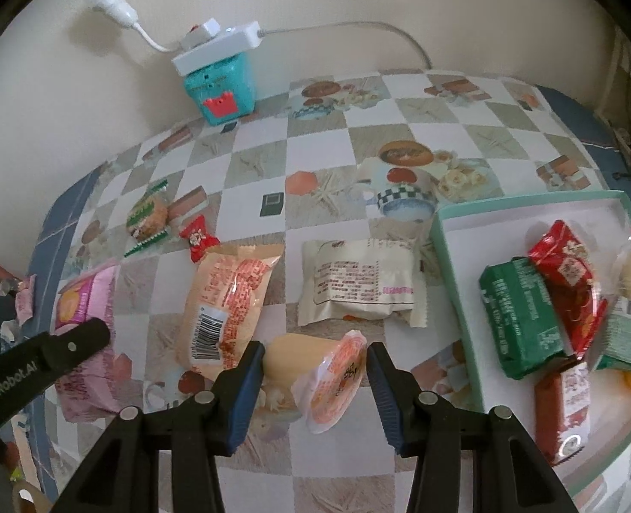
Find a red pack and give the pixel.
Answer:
[565, 270]

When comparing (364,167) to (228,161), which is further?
(228,161)

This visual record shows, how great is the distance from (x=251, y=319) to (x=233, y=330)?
0.046ft

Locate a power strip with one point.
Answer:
[218, 46]

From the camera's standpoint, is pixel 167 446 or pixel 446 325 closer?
pixel 167 446

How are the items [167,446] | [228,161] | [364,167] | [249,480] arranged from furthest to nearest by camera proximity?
[228,161] > [364,167] > [249,480] > [167,446]

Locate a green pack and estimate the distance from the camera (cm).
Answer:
(518,315), 12.2 cm

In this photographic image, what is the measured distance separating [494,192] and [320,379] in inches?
8.56

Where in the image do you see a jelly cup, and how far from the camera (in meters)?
(325, 375), 0.089 meters

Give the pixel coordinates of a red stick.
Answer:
[565,408]

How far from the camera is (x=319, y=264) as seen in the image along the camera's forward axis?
0.181m

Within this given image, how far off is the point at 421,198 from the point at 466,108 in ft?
0.594

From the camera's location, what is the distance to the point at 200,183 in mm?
267

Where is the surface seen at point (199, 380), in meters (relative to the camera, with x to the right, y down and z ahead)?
(-0.087, 0.091, 0.167)

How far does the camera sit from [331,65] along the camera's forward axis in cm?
32.0

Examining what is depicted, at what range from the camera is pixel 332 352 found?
93 millimetres

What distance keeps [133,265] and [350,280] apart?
0.752 ft

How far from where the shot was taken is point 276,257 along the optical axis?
0.166m

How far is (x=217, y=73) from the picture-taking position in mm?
249

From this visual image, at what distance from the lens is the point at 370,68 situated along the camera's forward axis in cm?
31.9

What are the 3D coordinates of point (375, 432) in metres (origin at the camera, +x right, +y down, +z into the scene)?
(0.038, 0.107, 0.133)

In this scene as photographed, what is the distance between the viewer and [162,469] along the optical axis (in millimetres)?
134
